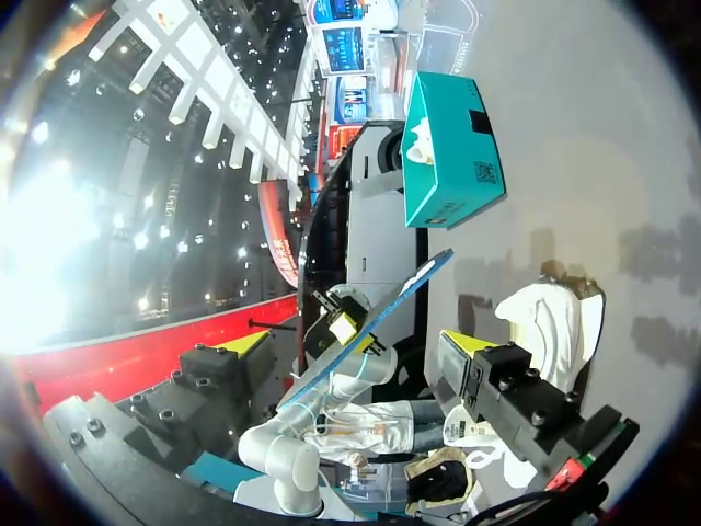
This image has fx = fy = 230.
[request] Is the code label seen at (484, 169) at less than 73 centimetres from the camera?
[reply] Yes.
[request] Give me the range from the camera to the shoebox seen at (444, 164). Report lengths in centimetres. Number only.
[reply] 36.0
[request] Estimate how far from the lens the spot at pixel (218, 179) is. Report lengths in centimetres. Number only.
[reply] 521.3
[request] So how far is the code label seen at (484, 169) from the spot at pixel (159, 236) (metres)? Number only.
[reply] 5.752
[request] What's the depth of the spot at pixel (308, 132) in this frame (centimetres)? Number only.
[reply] 696.1
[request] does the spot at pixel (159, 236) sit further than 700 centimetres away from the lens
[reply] No.
